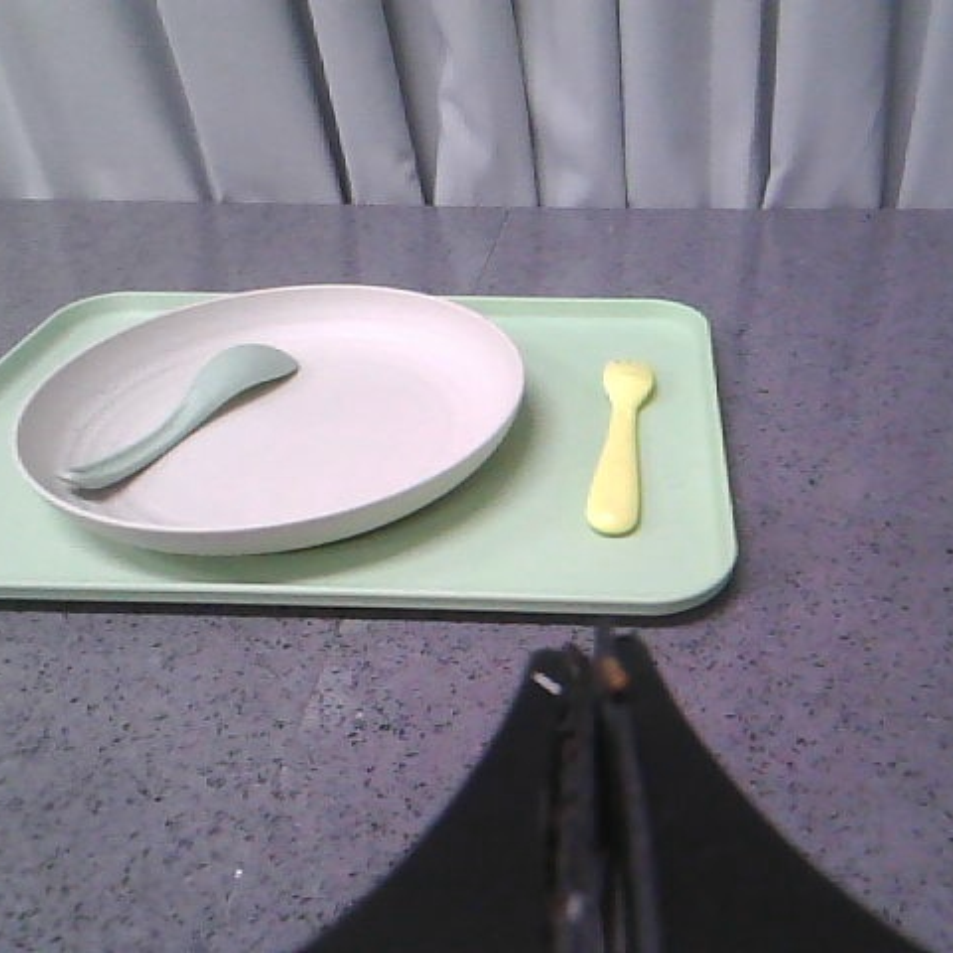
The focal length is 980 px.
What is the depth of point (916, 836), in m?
0.29
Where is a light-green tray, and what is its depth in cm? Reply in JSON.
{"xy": [509, 544], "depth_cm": 40.1}
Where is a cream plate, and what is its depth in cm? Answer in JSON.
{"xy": [404, 396], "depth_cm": 50.4}
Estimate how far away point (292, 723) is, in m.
0.33
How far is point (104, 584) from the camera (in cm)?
36.6
